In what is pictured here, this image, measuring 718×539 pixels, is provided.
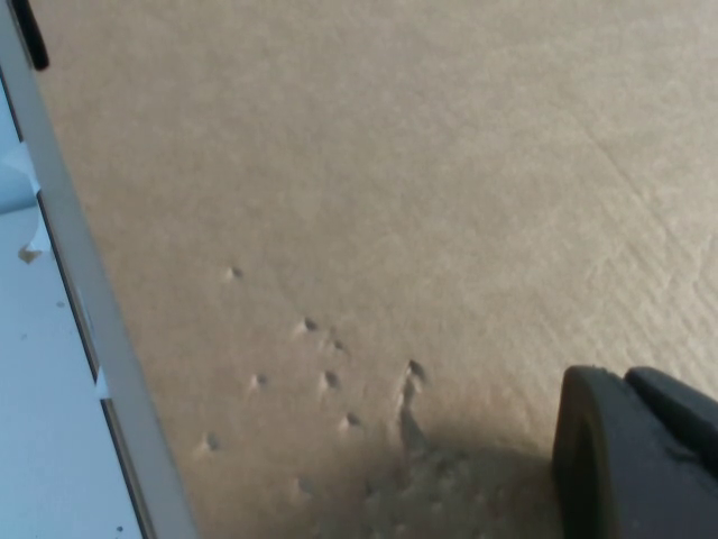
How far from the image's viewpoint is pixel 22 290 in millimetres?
395

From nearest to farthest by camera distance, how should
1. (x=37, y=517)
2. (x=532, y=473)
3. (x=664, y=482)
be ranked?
(x=664, y=482) < (x=532, y=473) < (x=37, y=517)

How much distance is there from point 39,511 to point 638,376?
33.2 cm

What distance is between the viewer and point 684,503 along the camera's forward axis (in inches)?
3.05

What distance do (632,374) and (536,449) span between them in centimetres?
2.0

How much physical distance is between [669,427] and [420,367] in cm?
4.0

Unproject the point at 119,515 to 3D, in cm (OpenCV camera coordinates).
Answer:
(-11.9, 12.1, 35.0)

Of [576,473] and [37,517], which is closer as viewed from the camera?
[576,473]

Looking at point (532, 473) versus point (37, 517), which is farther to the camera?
point (37, 517)

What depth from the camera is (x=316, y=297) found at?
12.3cm

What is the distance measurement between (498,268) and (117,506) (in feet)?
0.952

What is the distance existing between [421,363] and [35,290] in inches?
13.27

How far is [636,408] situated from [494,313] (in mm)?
34

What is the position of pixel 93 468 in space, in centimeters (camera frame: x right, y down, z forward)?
(-13.6, 10.0, 36.1)

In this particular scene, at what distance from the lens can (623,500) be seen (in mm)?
78

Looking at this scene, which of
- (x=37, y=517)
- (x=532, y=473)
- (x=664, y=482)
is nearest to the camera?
(x=664, y=482)

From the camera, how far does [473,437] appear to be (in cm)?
11.5

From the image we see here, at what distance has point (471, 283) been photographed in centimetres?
13.1

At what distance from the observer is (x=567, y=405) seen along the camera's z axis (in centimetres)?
11.2

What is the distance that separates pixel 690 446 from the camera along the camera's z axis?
9.1 cm

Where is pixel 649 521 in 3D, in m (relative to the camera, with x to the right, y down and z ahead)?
(0.032, 0.026, 0.074)

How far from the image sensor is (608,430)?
9.4 centimetres
